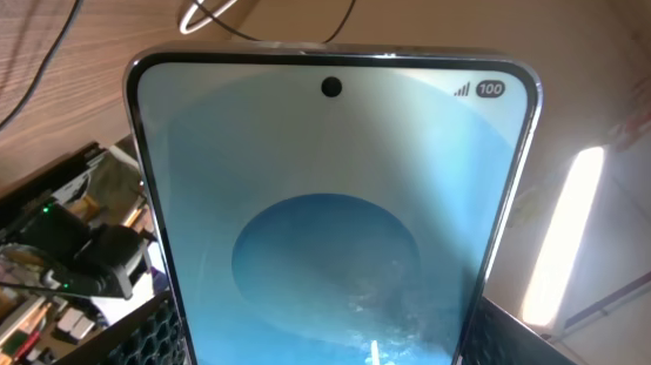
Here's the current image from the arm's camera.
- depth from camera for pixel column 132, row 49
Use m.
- 0.423 m.
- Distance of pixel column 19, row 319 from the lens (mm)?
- 1347 mm.
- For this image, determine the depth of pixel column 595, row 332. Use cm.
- 207.4 cm.
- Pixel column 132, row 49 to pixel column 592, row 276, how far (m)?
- 2.428 m.
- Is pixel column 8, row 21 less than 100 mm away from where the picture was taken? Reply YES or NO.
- NO.
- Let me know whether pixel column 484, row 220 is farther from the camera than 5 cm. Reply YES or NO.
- YES.
